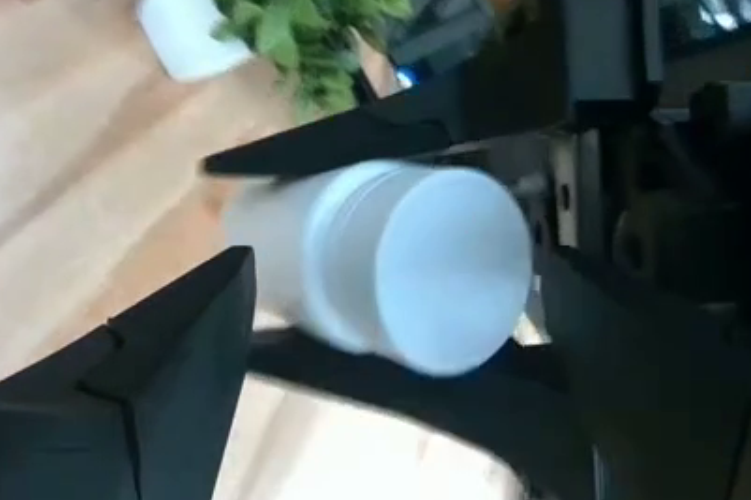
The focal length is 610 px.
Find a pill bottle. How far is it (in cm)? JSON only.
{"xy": [388, 263], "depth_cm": 10.5}
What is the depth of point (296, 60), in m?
0.317
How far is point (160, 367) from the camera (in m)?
0.065
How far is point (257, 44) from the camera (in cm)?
30.5
